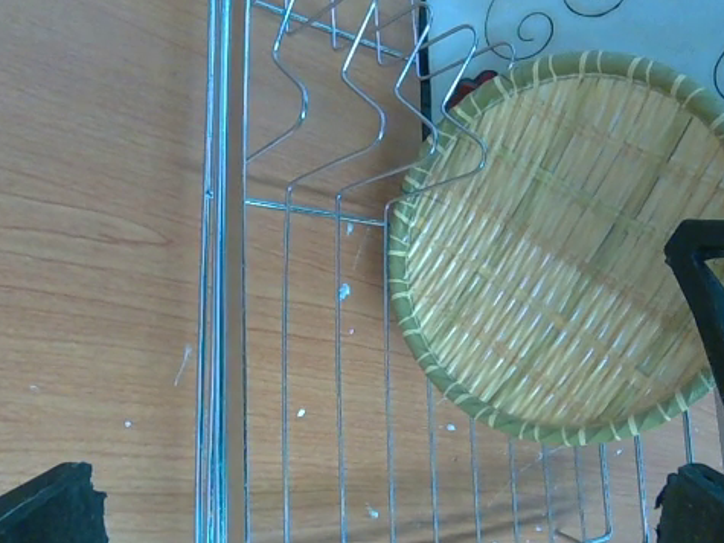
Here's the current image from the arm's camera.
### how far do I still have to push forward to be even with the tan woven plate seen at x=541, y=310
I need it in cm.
18.7 centimetres.

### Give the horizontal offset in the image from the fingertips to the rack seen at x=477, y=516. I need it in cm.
6.1 centimetres to the right.

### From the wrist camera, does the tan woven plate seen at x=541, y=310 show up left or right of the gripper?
Right.

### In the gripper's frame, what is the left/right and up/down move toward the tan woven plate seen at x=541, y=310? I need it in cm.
7.8 centimetres to the right and 6.1 centimetres down.

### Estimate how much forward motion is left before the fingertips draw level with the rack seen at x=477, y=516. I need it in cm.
20.1 centimetres.

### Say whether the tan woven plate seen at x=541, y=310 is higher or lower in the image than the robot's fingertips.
Higher.

